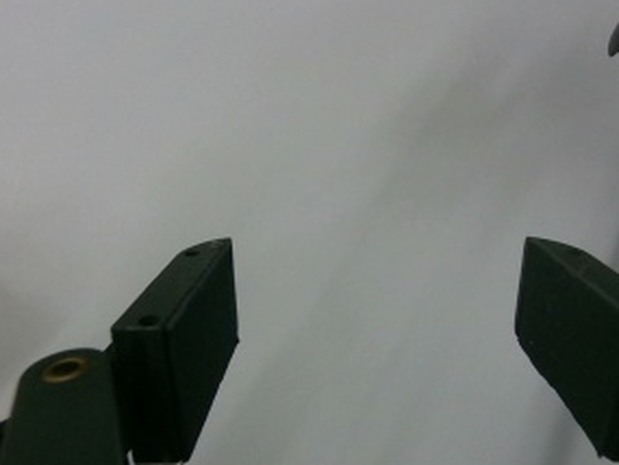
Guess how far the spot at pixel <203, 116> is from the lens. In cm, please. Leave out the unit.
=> 28.0
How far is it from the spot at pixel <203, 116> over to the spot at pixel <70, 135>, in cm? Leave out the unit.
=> 7.4
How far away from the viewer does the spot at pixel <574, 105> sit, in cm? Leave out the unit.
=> 27.1
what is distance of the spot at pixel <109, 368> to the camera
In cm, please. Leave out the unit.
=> 6.8
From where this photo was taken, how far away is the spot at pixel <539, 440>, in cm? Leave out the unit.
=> 17.2
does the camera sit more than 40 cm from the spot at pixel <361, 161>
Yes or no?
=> no
